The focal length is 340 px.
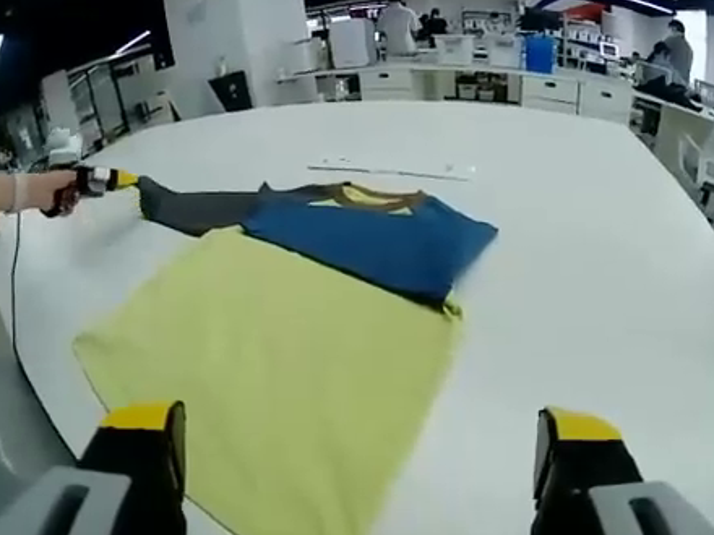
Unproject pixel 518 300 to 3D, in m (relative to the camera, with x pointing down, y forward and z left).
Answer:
(0.032, 0.289, -0.148)

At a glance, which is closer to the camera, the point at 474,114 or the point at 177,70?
the point at 474,114

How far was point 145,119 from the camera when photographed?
4.599 meters

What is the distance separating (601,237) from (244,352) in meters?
0.419

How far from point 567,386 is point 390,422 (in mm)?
135

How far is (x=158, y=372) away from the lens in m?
0.264

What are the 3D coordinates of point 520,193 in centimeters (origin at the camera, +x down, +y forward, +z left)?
(-10.5, 45.0, -23.8)

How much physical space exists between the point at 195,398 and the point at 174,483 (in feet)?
0.641

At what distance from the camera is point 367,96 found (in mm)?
2304

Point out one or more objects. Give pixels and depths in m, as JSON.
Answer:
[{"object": "yellow template", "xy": [279, 388], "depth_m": 0.247}]

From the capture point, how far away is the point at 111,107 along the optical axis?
14.321 ft

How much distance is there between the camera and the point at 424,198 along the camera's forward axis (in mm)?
452

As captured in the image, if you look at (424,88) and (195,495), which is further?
(424,88)

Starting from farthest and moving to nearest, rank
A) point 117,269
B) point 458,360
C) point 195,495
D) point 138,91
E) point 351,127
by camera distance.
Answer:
point 138,91 → point 351,127 → point 117,269 → point 458,360 → point 195,495

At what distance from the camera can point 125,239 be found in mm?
490

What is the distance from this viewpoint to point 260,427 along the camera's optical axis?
0.722 ft

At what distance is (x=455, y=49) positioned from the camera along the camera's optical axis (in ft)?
6.391

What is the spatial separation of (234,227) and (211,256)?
0.068m
